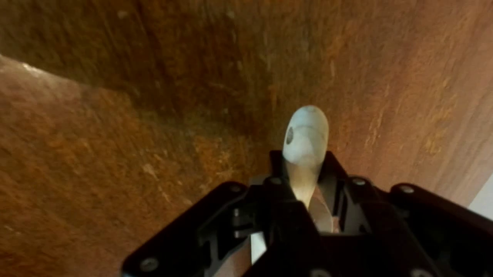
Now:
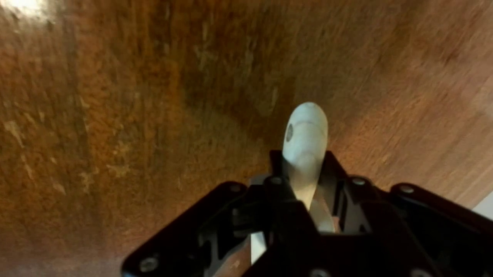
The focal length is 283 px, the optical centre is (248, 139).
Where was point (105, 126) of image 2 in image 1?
[209, 144]
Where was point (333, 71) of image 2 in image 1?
[380, 25]
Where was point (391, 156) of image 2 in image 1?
[451, 78]
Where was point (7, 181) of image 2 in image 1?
[152, 209]
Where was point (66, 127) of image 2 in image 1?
[183, 155]
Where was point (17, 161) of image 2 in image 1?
[155, 192]
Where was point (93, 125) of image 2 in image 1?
[200, 146]
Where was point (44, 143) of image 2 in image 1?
[170, 172]
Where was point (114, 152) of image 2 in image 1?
[219, 161]
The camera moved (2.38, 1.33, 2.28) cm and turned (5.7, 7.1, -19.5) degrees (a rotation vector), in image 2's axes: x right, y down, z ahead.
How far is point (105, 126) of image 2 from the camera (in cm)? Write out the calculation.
Same point in image 1: (209, 144)
Lens distortion: small
With the camera's turn undone = (209, 144) rotated by (-5.7, -7.1, 19.5) degrees = (169, 152)
Parallax in x = 169 − 105 = 64 px
Pixels from centre = 169 − 248 = -79 px
Depth = (focal length × move right − pixels from centre × move ahead) / parallax = (283 × 2.38 − (-79) × 2.28) / 64 = (673.54 − (-180.12)) / 64 = 853.66 / 64 = 13.3 cm
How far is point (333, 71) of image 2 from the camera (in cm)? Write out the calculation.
Same point in image 1: (380, 25)
Lens distortion: small
With the camera's turn undone = (380, 25) rotated by (-5.7, -7.1, 19.5) degrees = (360, 102)
Parallax in y = 102 − 71 = 31 px
Pixels from centre = 102 − 139 = -37 px
Depth = (focal length × move down − pixels from centre × move ahead) / parallax = (283 × 1.33 − (-37) × 2.28) / 31 = (376.39 − (-84.36)) / 31 = 460.75 / 31 = 14.9 cm
